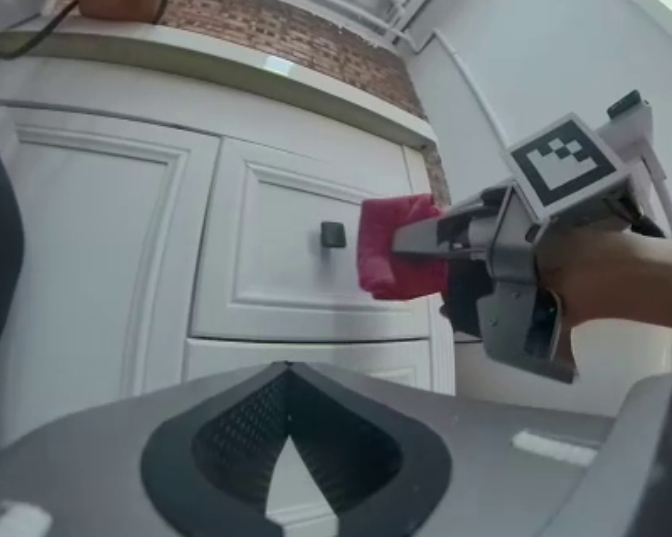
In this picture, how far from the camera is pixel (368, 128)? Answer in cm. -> roughly 37.3 centimetres
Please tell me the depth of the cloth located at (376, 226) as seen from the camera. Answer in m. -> roughly 0.255 metres
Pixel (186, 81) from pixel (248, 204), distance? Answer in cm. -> roughly 19.5 centimetres
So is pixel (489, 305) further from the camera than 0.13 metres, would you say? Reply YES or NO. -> YES
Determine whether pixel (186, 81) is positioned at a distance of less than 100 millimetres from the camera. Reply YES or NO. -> NO
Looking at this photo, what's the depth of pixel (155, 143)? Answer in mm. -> roughly 205 millimetres
